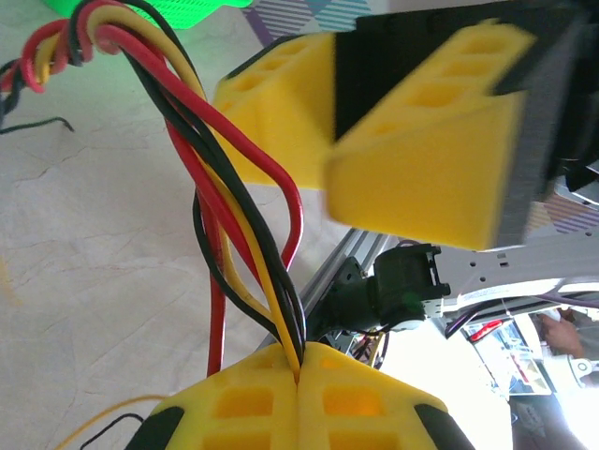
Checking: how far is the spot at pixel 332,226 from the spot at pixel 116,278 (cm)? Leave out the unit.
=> 35.0
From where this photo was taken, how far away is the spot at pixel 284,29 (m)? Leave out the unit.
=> 0.687
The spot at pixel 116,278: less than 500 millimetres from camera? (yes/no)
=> yes
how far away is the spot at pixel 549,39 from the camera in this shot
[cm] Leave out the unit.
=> 7.8
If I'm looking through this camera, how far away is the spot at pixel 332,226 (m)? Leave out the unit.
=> 0.577
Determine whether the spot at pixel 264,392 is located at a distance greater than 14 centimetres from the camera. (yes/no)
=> no
